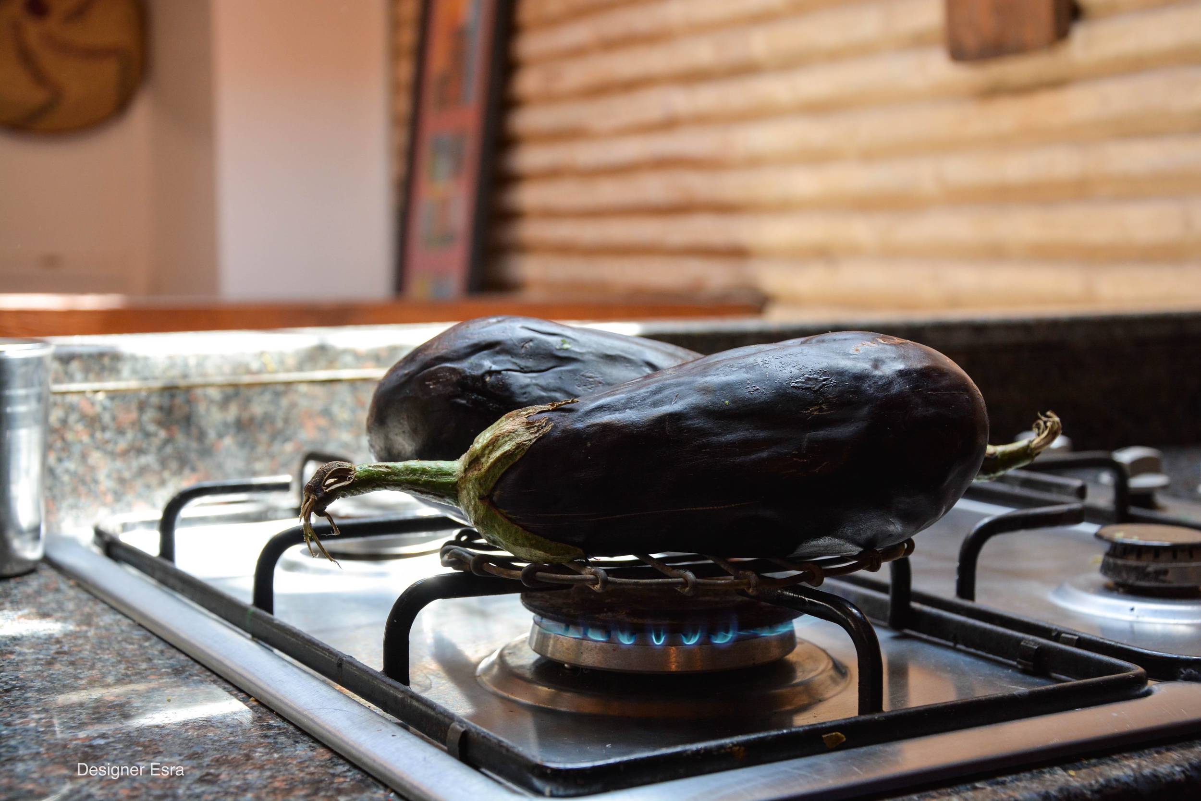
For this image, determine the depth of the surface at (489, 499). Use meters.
Its depth is about 0.599 m.
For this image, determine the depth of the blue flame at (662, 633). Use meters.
Its depth is about 0.639 m.
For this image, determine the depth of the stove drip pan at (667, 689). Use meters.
Its depth is about 0.638 m.
